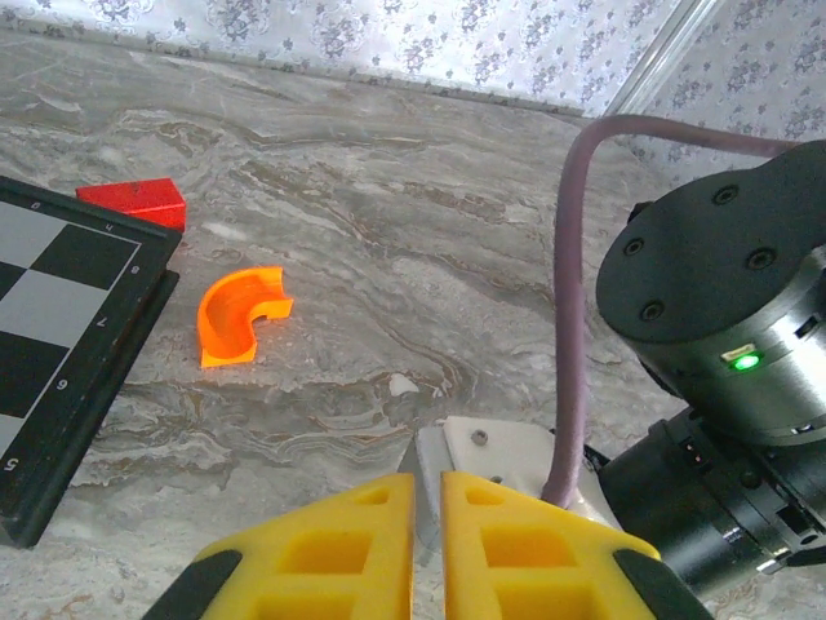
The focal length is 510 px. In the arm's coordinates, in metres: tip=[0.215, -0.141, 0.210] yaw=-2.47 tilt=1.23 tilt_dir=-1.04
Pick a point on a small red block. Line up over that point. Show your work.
Small red block: at (133, 200)
Where the gripper would land: below the image
Offset right in the image ≈ -0.145 m
Offset up in the image ≈ 0.242 m
Image right, in the arm's axes = (cos(yaw), sin(yaw)) = (cos(-2.47), sin(-2.47)) = (-0.783, -0.622)
Image up, in the arm's axes = (-sin(yaw), cos(yaw)) = (0.622, -0.783)
Move = offset right × image right + offset up × image up = -0.145 × (-0.783, -0.622) + 0.242 × (0.622, -0.783) = (0.264, -0.099) m
Goal = tip + move = (0.215, -0.141) + (0.264, -0.099) = (0.479, -0.240) m
Distance to move = √(0.264² + (-0.099)²) = 0.282 m
Lined up already (within 0.02 m)? 0.282 ≥ 0.02, so no
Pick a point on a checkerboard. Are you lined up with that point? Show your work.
Checkerboard: at (52, 323)
Where the gripper would land: below the image
Offset right in the image ≈ -0.140 m
Offset up in the image ≈ 0.128 m
Image right, in the arm's axes = (cos(yaw), sin(yaw)) = (cos(-2.47), sin(-2.47)) = (-0.783, -0.622)
Image up, in the arm's axes = (-sin(yaw), cos(yaw)) = (0.622, -0.783)
Move = offset right × image right + offset up × image up = -0.140 × (-0.783, -0.622) + 0.128 × (0.622, -0.783) = (0.189, -0.013) m
Goal = tip + move = (0.215, -0.141) + (0.189, -0.013) = (0.404, -0.154) m
Distance to move = √(0.189² + (-0.013)²) = 0.189 m
Lined up (within 0.02 m)? 0.189 ≥ 0.02, so no
